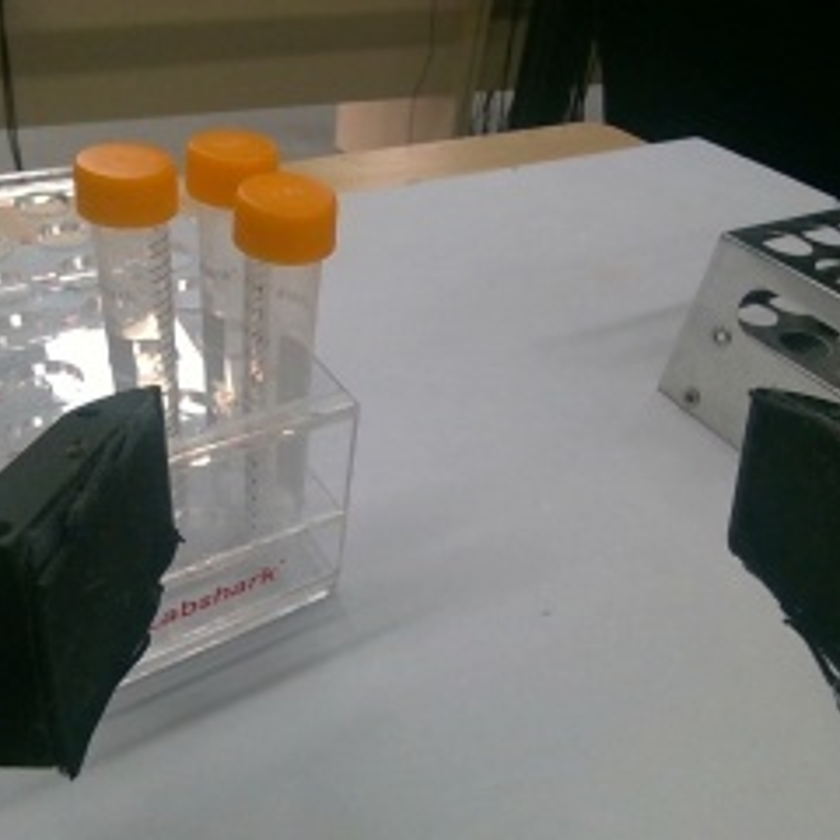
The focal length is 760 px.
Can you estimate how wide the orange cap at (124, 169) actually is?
20 millimeters or so.
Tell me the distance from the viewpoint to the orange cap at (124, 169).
Estimated at 154 millimeters.
